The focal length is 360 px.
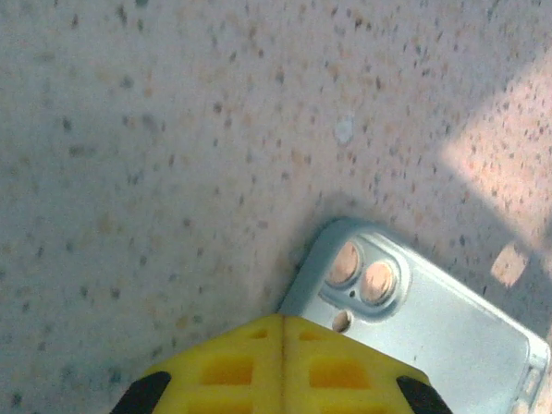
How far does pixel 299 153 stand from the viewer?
10.3 cm

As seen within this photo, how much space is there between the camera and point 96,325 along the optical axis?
84 mm

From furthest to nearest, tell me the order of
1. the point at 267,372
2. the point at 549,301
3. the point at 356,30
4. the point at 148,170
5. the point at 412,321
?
the point at 549,301 > the point at 412,321 > the point at 356,30 > the point at 148,170 > the point at 267,372

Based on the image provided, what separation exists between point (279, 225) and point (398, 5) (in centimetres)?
8.0

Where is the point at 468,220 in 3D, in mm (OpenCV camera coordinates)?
(77, 5, 143)

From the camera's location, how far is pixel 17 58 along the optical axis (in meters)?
0.071

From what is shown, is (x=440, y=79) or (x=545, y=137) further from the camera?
(x=545, y=137)

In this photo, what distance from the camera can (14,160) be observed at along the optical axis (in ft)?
0.239

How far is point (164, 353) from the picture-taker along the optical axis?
0.304 ft

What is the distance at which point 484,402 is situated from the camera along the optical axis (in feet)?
0.538

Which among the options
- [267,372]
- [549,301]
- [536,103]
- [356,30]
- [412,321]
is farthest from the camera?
[549,301]

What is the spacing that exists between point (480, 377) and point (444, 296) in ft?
0.172

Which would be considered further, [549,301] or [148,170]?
[549,301]

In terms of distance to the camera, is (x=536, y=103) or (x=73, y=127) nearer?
(x=73, y=127)

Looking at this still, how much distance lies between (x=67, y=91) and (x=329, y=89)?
0.222ft

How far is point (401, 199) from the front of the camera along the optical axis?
0.124 m

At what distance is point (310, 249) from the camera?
0.109 m

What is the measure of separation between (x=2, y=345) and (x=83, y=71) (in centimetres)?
6.1

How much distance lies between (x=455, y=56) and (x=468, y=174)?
1.73 inches

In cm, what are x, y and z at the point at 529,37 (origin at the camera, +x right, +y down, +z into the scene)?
(10.4, -7.0, 14.6)

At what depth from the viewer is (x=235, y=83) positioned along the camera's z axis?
0.092 meters

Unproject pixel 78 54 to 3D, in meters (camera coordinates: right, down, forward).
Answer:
(-0.042, -0.032, 0.076)

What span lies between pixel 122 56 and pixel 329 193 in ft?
0.216
